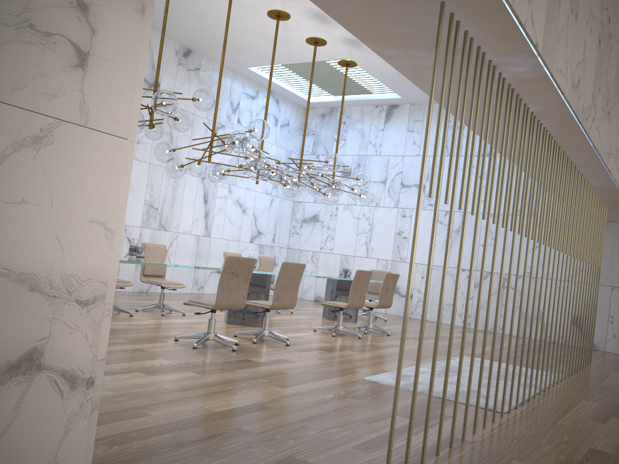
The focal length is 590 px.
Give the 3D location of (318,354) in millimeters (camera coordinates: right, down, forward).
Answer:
(97, 1388, 6668)

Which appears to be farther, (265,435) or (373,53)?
(373,53)

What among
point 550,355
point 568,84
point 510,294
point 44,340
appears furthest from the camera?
point 510,294

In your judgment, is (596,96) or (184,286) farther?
(184,286)

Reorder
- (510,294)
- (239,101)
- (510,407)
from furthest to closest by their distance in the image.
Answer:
(239,101)
(510,294)
(510,407)

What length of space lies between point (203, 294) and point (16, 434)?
12.1 meters

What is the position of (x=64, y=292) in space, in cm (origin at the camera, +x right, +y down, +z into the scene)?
(-42, 10, 101)

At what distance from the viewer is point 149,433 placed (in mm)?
3253

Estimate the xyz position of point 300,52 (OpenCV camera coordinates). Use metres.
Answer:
(-0.18, -3.48, 11.42)

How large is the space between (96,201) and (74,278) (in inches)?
5.6

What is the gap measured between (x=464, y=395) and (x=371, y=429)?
1.78m

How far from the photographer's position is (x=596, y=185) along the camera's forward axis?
785 cm

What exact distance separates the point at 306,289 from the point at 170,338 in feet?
28.5

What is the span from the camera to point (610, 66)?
6.21 metres

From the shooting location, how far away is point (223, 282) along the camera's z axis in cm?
613

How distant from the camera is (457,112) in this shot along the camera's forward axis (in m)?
3.31

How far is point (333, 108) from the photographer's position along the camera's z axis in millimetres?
15207

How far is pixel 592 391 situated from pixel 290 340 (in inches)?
139

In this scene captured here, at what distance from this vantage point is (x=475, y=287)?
12.8 m

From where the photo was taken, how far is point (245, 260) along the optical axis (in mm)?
6292

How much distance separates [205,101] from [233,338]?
289 centimetres

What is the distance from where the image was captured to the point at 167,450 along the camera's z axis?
3.02 m

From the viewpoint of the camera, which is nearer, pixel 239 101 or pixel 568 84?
pixel 568 84
